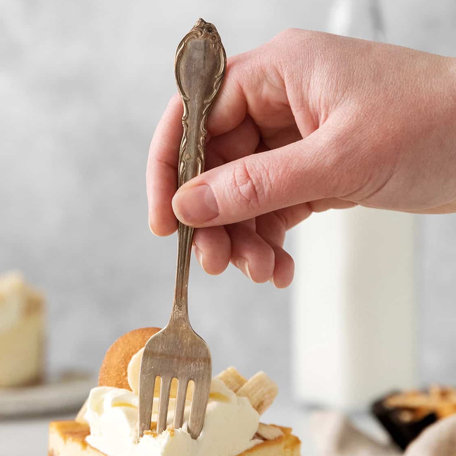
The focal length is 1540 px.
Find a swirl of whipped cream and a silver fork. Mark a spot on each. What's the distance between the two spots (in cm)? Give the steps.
Swirl of whipped cream: pixel (172, 442), depth: about 54.7 cm
Silver fork: pixel (178, 330), depth: about 57.1 cm
Difference across the image: about 4.0 cm
Depth difference = 57.1 - 54.7 = 2.4 cm
Total distance = sqrt(difference across the image^2 + depth difference^2) = sqrt(4.0^2 + 2.4^2) = 4.7 cm
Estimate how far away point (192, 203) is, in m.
0.57
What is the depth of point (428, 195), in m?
0.58
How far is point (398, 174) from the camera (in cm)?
56.7
